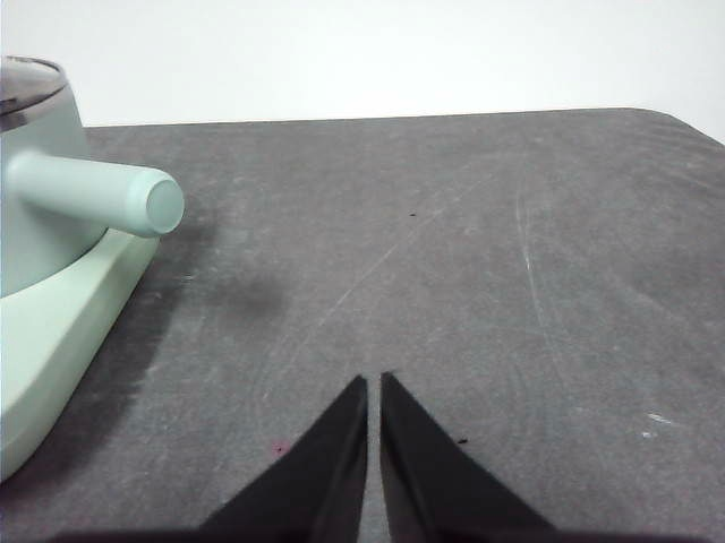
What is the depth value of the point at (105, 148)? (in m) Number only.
0.610
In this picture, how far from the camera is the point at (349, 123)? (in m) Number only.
0.677
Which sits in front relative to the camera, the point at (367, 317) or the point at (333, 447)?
point at (333, 447)
